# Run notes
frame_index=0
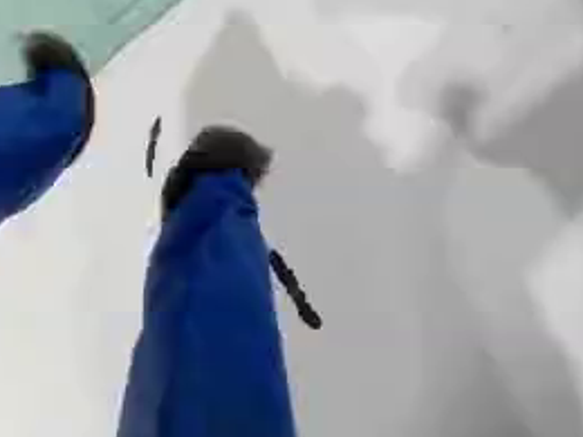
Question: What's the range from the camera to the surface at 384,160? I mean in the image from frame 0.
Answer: 19.7 cm

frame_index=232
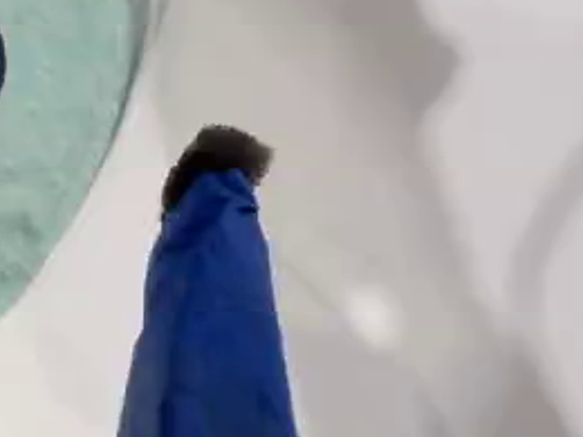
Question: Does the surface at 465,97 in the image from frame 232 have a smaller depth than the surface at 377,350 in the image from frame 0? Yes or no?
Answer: no

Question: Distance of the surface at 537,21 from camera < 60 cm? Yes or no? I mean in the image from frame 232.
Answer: yes

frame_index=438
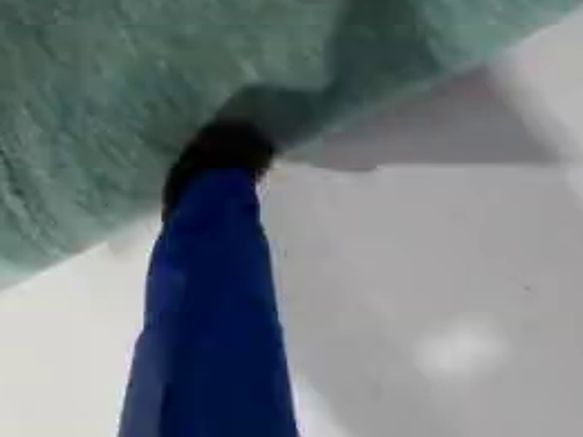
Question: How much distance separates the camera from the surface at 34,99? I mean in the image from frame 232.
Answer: 30.7 cm

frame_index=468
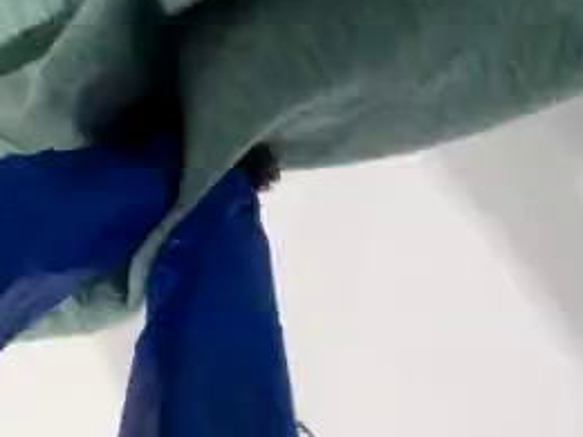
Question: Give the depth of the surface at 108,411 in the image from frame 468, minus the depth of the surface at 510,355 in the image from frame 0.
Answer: 10.1 cm

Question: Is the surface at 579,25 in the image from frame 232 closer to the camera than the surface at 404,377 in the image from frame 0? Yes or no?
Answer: no

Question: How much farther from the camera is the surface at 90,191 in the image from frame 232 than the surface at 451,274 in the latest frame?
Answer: 8.3 cm

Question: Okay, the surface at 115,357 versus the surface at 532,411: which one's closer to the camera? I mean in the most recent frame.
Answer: the surface at 532,411

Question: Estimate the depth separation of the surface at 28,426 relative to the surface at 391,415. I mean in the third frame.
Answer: 3.6 cm

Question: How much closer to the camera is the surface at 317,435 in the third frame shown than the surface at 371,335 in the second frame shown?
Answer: 11.2 cm

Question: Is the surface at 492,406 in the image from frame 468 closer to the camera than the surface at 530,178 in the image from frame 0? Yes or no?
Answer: no

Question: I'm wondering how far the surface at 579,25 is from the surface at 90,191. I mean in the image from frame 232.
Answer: 14.0 cm

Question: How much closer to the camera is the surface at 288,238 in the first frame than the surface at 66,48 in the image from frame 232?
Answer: 9.3 cm

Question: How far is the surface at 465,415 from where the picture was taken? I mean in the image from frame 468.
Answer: 24.1 cm

